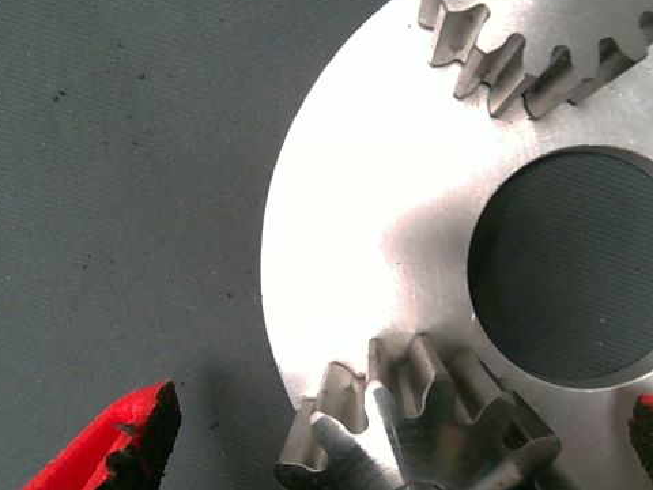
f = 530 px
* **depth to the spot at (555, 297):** 11.4 centimetres.
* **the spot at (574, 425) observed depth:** 10.9 centimetres.
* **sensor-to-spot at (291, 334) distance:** 11.6 centimetres.
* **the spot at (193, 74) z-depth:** 12.3 centimetres.
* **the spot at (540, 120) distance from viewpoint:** 11.0 centimetres.
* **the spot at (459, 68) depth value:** 11.1 centimetres.
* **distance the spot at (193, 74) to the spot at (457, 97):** 5.8 centimetres.
